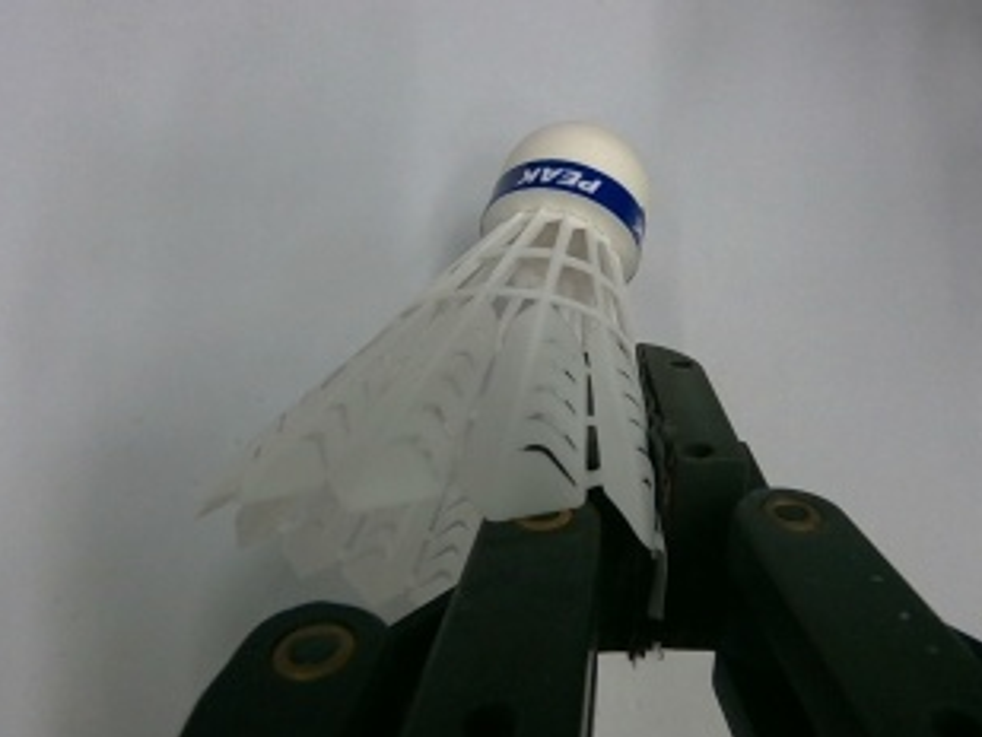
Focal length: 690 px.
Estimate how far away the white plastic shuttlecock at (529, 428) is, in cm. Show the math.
Physical size: about 4.5 cm
Opposite edges: (402, 315), (661, 544)
Size in pixels = sqrt((661 - 402)^2 + (544 - 315)^2) = 346 px
Depth = focal length * physical size / size in pixels = 690 * 4.5 / 346 = 9.0 cm
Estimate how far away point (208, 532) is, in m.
0.128
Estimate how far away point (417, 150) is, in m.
0.145
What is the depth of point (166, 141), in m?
0.140
